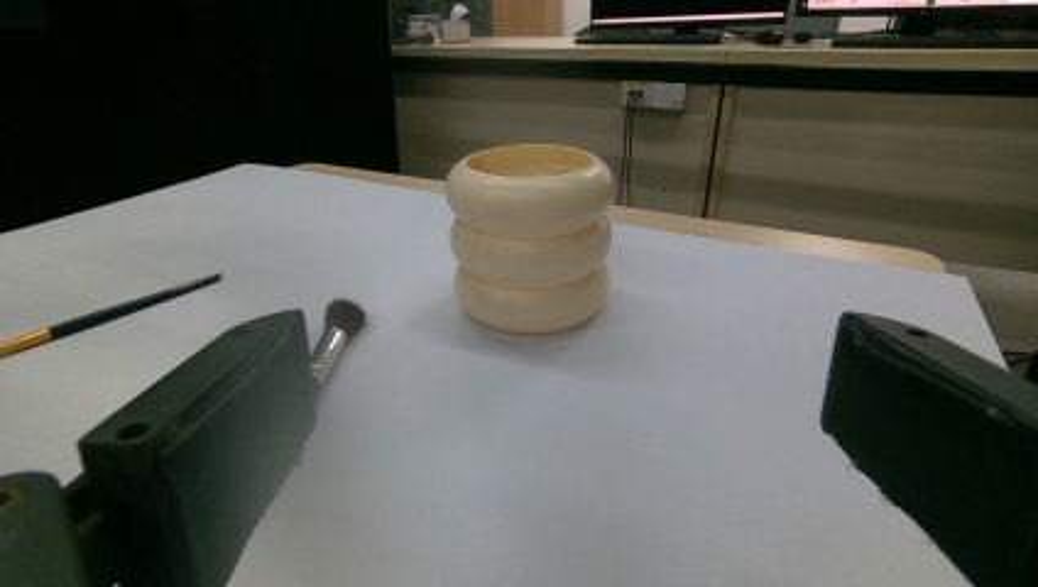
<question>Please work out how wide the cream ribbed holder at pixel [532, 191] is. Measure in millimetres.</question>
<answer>Something like 96 mm.</answer>
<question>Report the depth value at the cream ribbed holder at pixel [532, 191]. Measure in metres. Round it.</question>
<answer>0.29 m.</answer>
